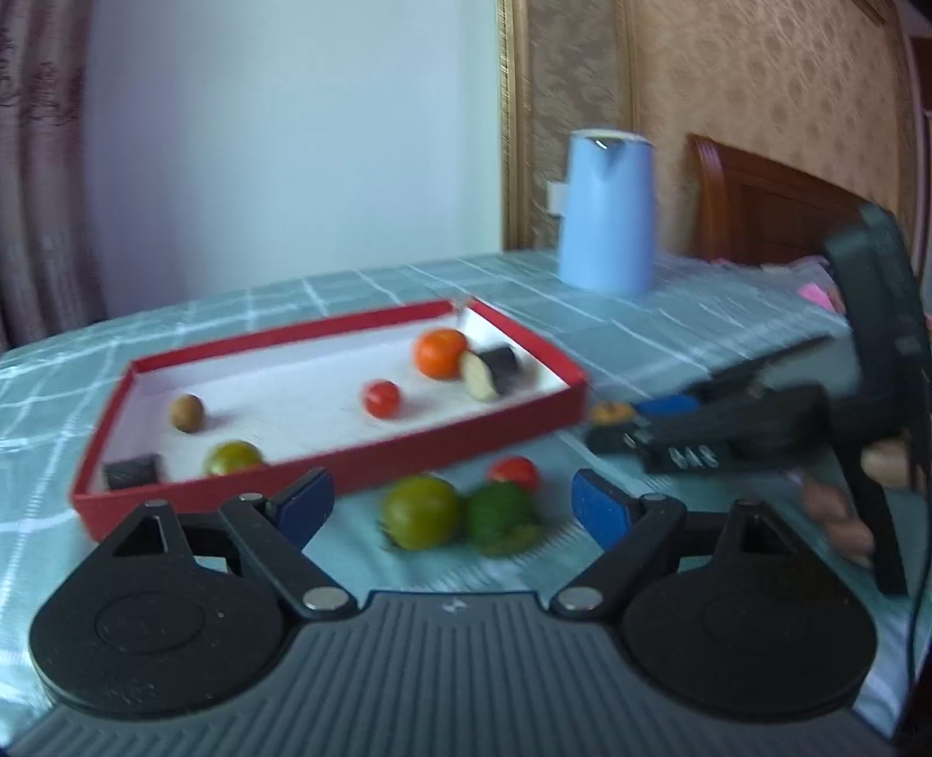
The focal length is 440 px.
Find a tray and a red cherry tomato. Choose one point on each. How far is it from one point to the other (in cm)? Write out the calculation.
Tray: pixel (283, 390), depth ≈ 31.5 cm
Red cherry tomato: pixel (380, 395), depth ≈ 27.6 cm
Offset in the image plane ≈ 8.3 cm
Depth offset = 31.5 - 27.6 = 3.9 cm
Total distance = sqrt(offset in the image plane^2 + depth offset^2) = sqrt(8.3^2 + 3.9^2) = 9.2 cm
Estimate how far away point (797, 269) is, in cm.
103.6
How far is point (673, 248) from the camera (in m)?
1.23
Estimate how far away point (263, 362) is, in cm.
34.4
